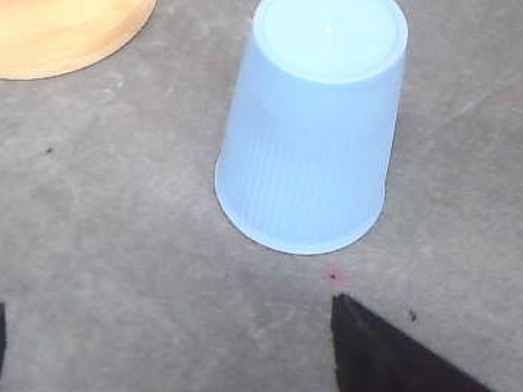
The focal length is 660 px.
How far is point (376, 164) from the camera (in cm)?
28.5
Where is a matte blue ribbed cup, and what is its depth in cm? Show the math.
Position in the image: (304, 161)
Opposite edges: (234, 101), (394, 126)
Size in pixels = √((394 - 234)² + (126 - 101)²) = 162 px
Physical size ≈ 6.5 cm
Depth = focal length · physical size / size in pixels = 660 · 6.5 / 162 = 26.5 cm
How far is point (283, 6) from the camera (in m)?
0.255
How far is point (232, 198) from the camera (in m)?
0.315
